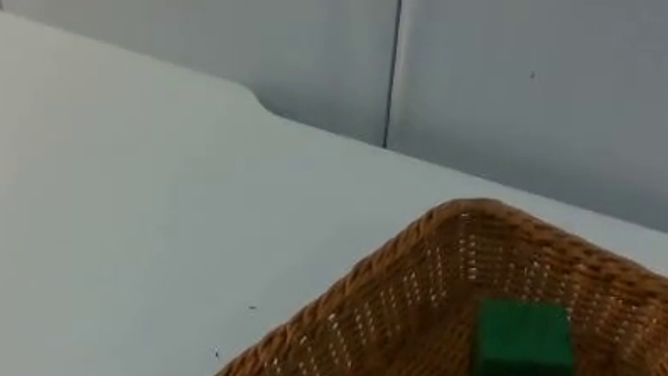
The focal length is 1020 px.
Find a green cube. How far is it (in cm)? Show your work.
Pixel: (525, 366)
Endpoints: (472, 358), (573, 364)
Apparent size = √((573 - 472)² + (364 - 358)²) = 101 px
Actual size ≈ 5.3 cm
Distance = focal length · actual size / apparent size = 1020 · 5.3 / 101 = 53.5 cm
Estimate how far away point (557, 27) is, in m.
0.72
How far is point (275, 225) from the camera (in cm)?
74.3
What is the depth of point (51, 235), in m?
0.73
